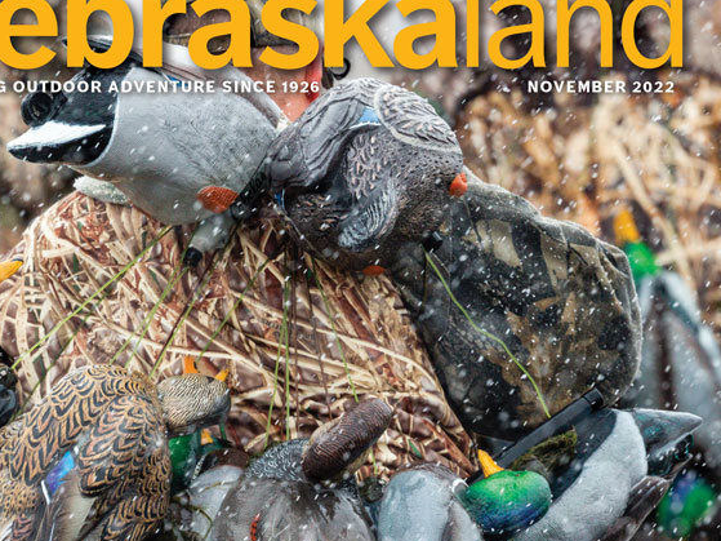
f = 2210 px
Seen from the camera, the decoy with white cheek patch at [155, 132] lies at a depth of 2.0 metres.
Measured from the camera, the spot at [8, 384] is 2.3 metres away.
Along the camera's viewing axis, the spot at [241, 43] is 2.3 metres out.
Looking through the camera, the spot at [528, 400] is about 2.4 metres away.
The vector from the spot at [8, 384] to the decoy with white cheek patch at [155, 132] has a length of 0.4 metres.
